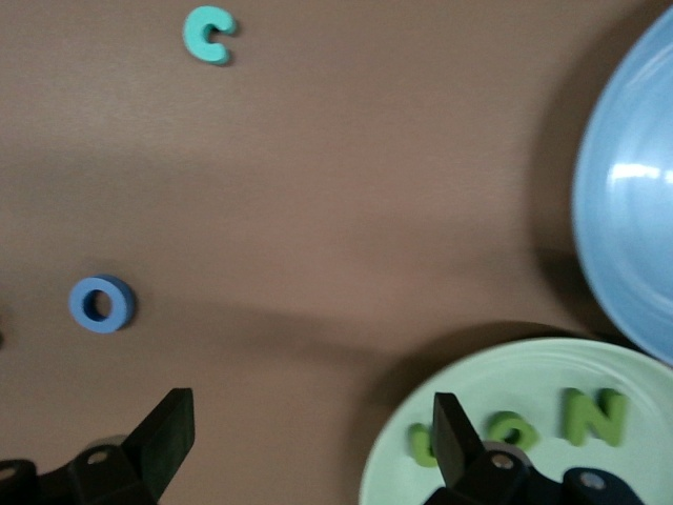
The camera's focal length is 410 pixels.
What's the camera's distance to the green letters at (x=593, y=416)?
A: 3 cm
B: 6 cm
C: 12 cm
D: 22 cm

D

How far in front of the end effector tip, along its axis, is the blue plate at (x=632, y=210)?
A: 2 cm
B: 5 cm

B

Camera view: the blue plate at (x=632, y=210) left or right of the gripper?
A: right
B: left

A

sideways + vertical offset from gripper axis to the green letters at (x=593, y=416)
A: left 15 cm; down 3 cm
B: left 15 cm; up 3 cm
C: right 15 cm; down 3 cm
D: right 15 cm; up 3 cm

C

How much does the wrist need to advance for the fingertips to be even with the green plate at (x=526, y=368)?
A: 3 cm
B: 6 cm

B

State whether the green plate at (x=526, y=368) appears left or right of the gripper.
A: left
B: right

B

What's the gripper-frame vertical offset between the gripper's line and the blue plate at (x=632, y=210)?
A: down 8 cm
B: up 8 cm

B

